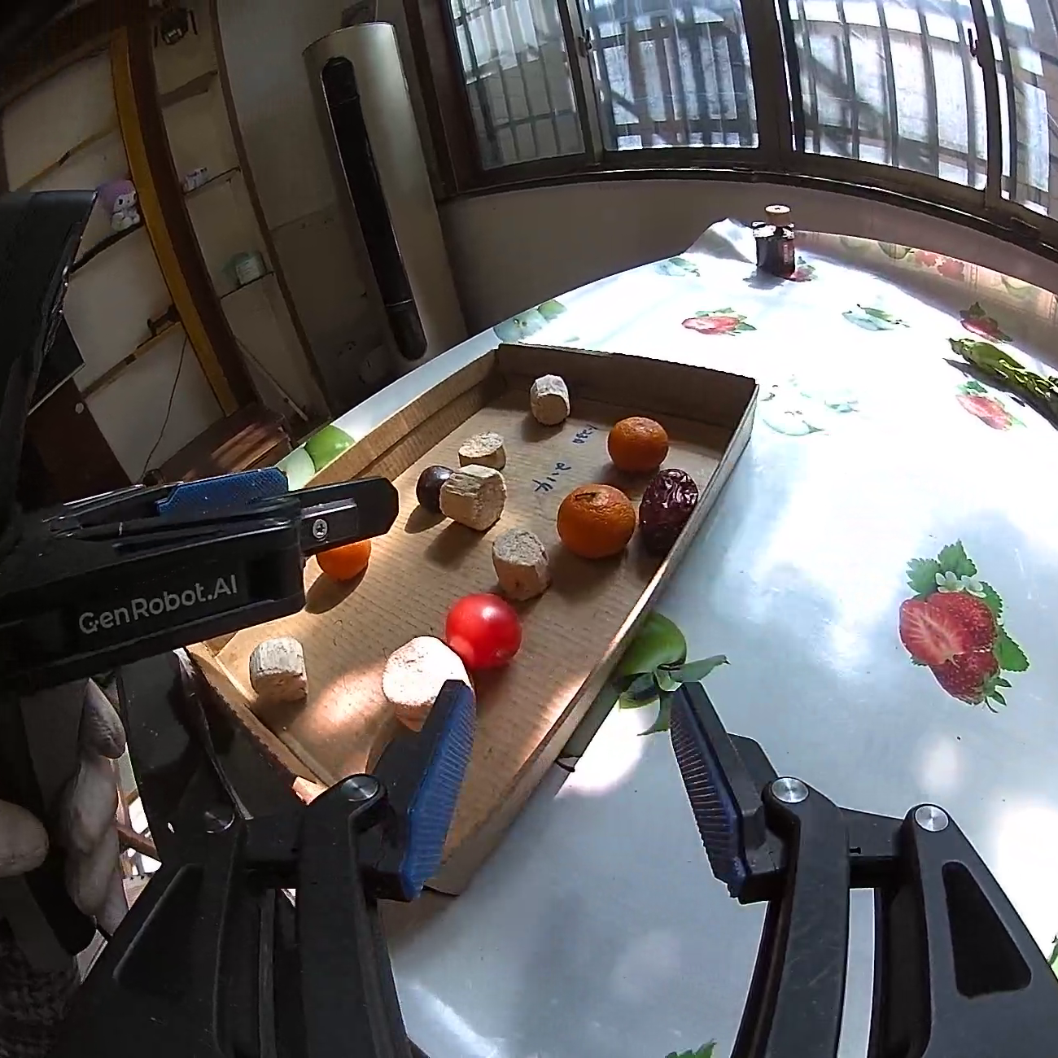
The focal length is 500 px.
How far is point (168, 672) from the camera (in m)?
0.211
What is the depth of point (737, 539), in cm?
23.5
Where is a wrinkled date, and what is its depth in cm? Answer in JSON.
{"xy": [669, 499], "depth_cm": 22.5}
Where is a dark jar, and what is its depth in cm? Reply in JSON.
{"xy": [775, 244], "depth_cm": 52.3}
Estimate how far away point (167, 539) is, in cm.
6.9
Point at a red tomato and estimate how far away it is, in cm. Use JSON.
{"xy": [484, 630], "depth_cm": 18.4}
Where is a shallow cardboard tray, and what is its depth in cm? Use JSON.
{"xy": [727, 456], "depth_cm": 22.8}
